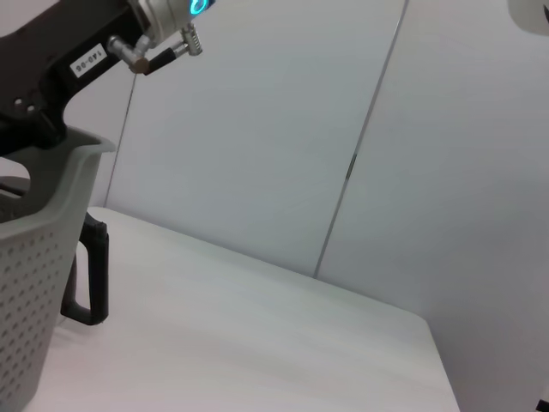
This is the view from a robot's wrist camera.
the spot at [217, 149] vs the spot at [192, 389] nearer: spot at [192, 389]
camera-to-spot at [534, 108] distance (metres): 0.77
the spot at [485, 63] z distance from camera (metres): 0.77
camera-to-spot at [146, 159] distance (metres): 0.89
distance from camera to the spot at [85, 300] (metres): 0.54
point-to-point distance the spot at [146, 159]–the spot at [85, 300] (metres): 0.39
the spot at [46, 45] camera range (metres): 0.31
